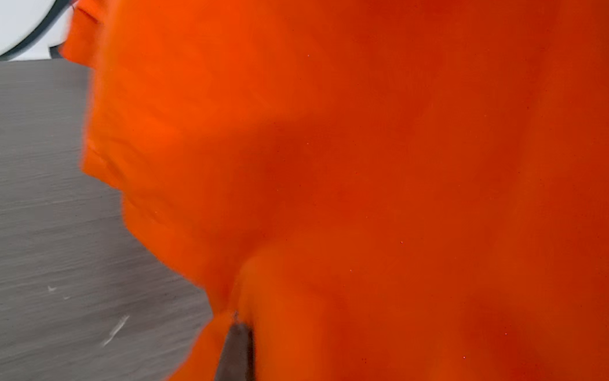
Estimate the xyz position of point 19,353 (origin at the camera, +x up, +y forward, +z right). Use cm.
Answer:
(-9.7, 24.3, -18.2)

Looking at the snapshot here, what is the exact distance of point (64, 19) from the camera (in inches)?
17.08

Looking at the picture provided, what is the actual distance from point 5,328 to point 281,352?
0.263m

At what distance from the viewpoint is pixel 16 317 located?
25.3 cm

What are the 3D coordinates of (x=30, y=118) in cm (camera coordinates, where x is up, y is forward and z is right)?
(6.8, 35.7, -27.9)

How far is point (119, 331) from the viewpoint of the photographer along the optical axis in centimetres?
26.7

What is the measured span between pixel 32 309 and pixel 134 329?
7.2 centimetres

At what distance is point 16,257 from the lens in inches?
10.84

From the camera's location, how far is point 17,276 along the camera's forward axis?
0.878 feet

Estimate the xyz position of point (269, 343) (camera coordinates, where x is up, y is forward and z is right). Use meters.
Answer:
(-0.029, 0.088, -0.008)

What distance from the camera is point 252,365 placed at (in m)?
0.082

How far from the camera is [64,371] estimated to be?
245mm

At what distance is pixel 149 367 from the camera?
26.0 cm

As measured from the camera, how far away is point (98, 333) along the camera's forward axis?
263 millimetres
